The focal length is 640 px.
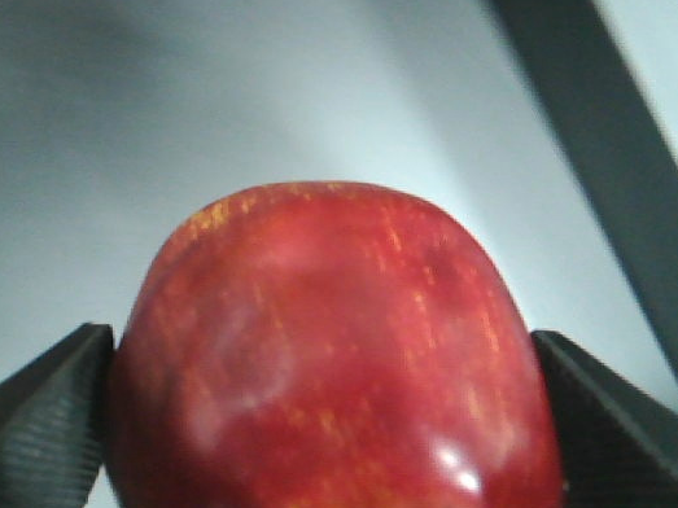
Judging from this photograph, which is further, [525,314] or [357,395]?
[525,314]

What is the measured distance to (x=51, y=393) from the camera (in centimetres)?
9.2

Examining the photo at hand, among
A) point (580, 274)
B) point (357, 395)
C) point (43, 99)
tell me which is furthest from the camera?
point (580, 274)

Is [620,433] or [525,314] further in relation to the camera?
[525,314]

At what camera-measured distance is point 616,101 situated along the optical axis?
0.872 ft

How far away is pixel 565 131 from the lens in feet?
0.964

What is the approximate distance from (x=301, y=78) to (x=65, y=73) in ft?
0.338

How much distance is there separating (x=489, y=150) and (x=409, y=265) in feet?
0.695

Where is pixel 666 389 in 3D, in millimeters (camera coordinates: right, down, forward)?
(150, 62, 306)

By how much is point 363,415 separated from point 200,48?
0.236m

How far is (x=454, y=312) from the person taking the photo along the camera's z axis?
9.3 cm

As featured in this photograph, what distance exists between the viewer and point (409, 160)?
291 mm

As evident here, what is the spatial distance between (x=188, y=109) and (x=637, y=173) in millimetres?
194

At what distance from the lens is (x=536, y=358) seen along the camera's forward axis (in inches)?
4.21

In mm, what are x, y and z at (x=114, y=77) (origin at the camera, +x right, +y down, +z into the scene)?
(-99, -78, 278)

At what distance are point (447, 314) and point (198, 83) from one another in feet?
0.724

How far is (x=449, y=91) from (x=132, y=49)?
0.143 metres

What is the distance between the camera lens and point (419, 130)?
290mm

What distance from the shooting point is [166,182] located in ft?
0.926

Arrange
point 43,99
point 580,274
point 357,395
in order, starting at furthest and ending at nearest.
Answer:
point 580,274 → point 43,99 → point 357,395

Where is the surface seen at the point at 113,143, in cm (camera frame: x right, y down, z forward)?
(-9.9, -4.9, 27.9)

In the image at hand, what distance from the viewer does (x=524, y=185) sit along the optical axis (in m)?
0.295

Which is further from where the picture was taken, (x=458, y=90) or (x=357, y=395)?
(x=458, y=90)
